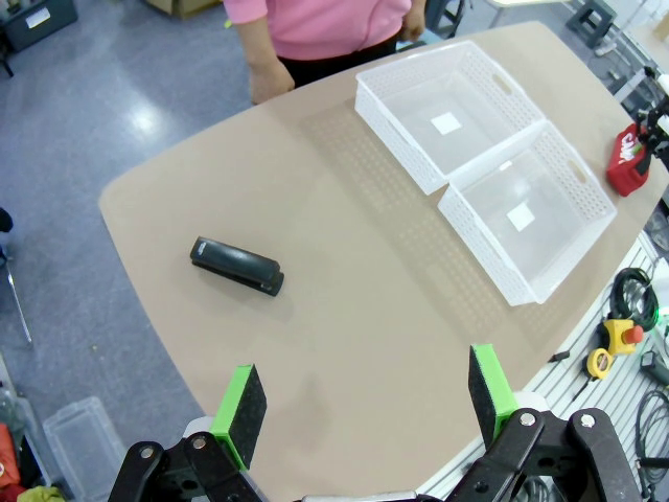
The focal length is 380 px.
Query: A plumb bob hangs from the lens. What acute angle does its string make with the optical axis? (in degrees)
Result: 21
